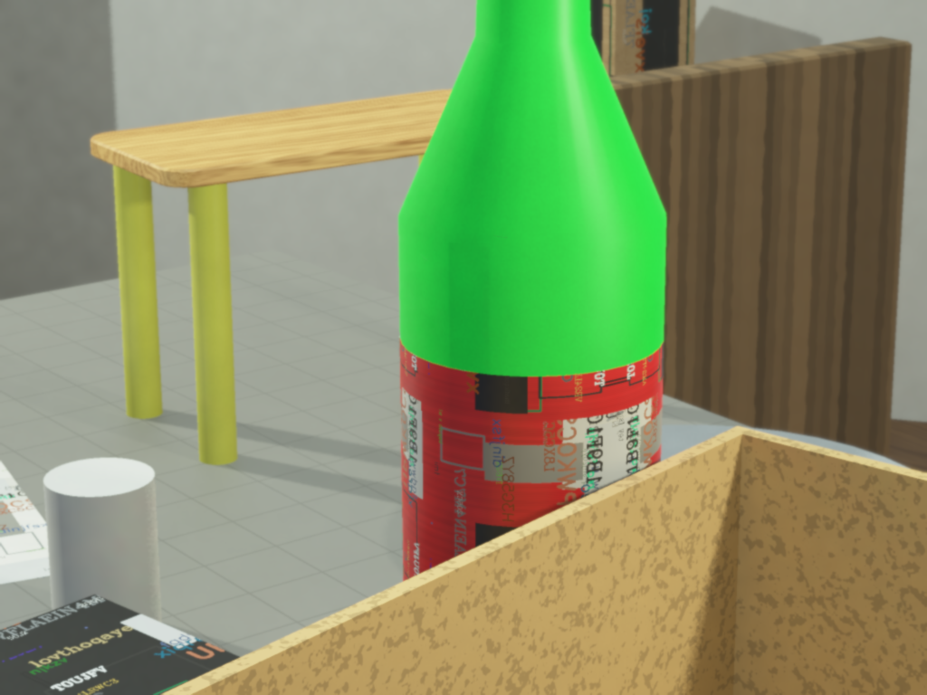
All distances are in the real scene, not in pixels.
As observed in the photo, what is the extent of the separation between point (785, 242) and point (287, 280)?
1552 mm

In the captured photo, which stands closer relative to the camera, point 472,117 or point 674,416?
point 472,117

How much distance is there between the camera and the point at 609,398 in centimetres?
60.5

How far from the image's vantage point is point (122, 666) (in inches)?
26.68

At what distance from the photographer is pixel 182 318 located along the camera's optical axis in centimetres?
117.9

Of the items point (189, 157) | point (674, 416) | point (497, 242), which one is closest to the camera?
point (497, 242)

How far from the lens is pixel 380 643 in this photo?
52.9cm

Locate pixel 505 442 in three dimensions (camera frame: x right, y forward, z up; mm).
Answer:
(12, 604, -26)

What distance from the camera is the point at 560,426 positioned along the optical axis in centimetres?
60.2

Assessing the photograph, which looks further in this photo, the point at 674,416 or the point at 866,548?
the point at 674,416

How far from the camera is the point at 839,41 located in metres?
3.68

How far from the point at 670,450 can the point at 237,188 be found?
322.2cm

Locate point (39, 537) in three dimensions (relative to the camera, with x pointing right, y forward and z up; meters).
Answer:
(-0.171, 0.884, -0.076)

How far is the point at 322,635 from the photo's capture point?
512mm

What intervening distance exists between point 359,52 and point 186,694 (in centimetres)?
351.9

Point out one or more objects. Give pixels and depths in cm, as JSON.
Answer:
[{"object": "cylinder", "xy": [103, 534], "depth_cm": 76.2}]

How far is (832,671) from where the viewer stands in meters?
0.64

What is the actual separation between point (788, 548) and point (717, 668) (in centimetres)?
4.5
